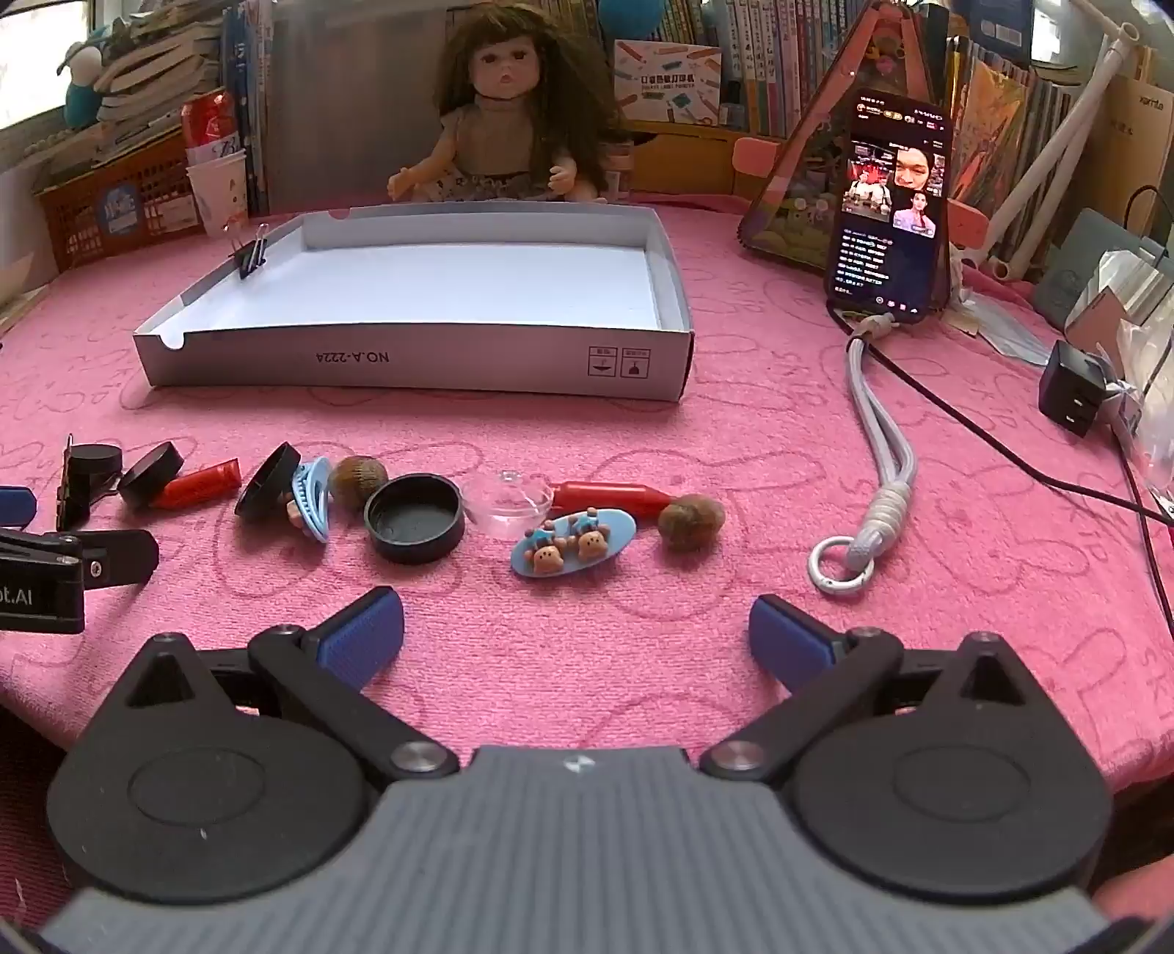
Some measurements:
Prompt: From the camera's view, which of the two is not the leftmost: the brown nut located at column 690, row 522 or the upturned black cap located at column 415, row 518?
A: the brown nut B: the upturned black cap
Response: A

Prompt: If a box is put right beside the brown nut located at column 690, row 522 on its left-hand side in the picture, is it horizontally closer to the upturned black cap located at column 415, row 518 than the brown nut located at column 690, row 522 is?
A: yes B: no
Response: A

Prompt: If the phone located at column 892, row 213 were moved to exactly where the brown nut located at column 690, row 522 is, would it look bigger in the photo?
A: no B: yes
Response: B

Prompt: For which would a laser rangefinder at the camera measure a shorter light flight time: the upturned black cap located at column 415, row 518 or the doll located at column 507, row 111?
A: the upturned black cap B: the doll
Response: A

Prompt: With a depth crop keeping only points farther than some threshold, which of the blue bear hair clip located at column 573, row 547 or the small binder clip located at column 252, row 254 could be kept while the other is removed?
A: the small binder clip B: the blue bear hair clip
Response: A

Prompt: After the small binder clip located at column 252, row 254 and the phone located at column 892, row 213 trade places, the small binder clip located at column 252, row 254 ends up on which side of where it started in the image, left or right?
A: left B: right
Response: B

